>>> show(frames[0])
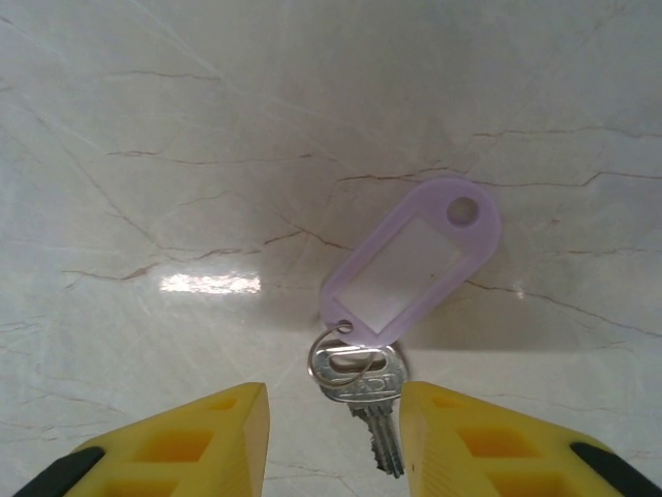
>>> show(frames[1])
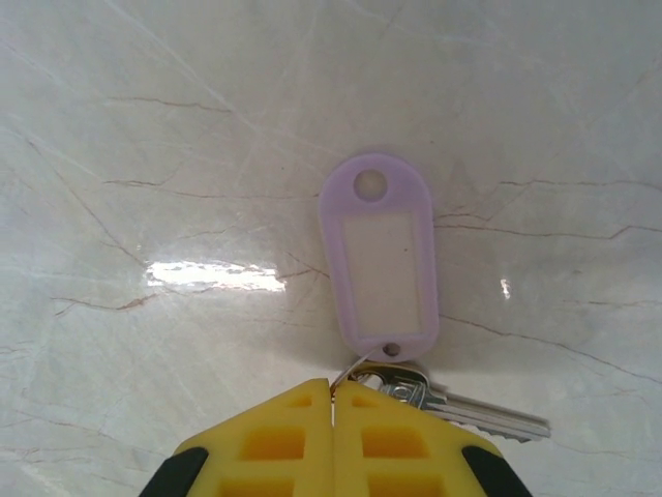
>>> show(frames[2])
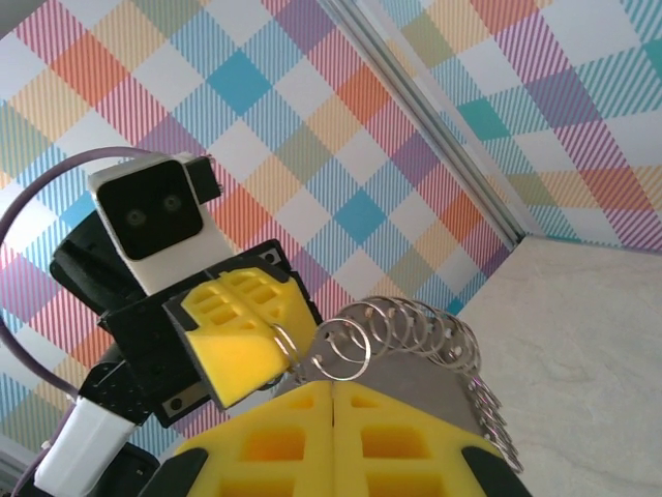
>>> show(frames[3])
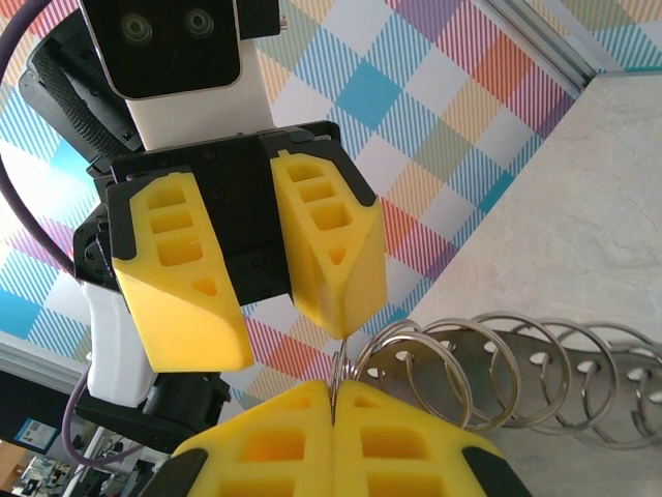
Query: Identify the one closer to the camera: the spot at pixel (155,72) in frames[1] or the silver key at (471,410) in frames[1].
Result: the spot at pixel (155,72) in frames[1]
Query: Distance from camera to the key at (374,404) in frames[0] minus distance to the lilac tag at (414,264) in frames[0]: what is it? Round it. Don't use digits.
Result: two centimetres
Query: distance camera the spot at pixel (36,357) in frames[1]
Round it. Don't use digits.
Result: eleven centimetres
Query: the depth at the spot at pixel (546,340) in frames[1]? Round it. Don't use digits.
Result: nine centimetres
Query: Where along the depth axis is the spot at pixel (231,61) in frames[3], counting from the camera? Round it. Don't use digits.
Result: fourteen centimetres
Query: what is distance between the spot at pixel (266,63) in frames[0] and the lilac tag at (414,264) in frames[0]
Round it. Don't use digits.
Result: five centimetres
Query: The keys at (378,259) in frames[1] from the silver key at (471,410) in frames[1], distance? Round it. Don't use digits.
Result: five centimetres
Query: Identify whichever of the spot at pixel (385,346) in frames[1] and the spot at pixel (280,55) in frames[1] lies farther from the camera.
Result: the spot at pixel (385,346) in frames[1]
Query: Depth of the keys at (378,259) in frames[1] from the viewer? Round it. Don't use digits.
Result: nine centimetres
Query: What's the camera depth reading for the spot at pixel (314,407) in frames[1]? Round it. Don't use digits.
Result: eight centimetres
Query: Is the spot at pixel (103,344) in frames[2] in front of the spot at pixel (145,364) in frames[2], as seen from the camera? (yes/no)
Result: no
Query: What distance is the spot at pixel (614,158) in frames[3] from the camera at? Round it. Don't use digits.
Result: fifty-six centimetres
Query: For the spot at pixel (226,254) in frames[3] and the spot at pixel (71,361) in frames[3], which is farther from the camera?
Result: the spot at pixel (71,361) in frames[3]
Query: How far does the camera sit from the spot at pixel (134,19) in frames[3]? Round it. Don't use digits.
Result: twelve centimetres
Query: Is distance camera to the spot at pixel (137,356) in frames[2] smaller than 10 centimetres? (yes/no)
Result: no
